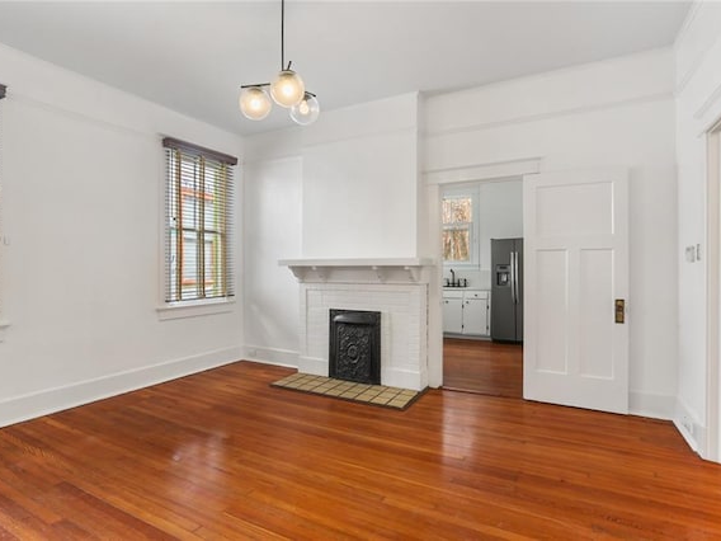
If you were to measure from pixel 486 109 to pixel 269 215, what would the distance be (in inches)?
118

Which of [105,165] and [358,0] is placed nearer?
[358,0]

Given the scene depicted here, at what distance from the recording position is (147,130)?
4365mm

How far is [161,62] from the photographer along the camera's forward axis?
3560mm

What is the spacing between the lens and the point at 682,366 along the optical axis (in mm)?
3323

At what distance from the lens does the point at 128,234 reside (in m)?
4.20

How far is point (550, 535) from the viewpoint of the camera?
1961 millimetres

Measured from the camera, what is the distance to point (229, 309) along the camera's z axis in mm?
5430

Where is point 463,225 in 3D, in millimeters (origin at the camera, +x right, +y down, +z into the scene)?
(1995, -872, 7892)

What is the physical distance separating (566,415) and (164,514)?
3.16 metres

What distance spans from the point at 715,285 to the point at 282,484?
9.95ft

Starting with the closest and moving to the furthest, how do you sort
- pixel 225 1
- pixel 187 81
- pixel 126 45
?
pixel 225 1 → pixel 126 45 → pixel 187 81

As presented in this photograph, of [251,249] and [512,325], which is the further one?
[512,325]

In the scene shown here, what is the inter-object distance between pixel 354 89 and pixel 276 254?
2340 millimetres

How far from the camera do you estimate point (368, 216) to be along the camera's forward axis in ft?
14.9

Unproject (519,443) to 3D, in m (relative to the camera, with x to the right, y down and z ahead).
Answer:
(1.16, 1.26, 2.98)

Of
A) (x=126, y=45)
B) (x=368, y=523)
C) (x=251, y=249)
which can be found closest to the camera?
(x=368, y=523)

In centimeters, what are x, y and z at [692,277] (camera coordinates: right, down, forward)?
(246, 5, 308)

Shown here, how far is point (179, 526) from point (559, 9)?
4.00 metres

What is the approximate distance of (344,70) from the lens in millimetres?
3768

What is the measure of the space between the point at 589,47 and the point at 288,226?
144 inches

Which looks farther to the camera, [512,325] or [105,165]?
[512,325]

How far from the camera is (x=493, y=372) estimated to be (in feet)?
16.4
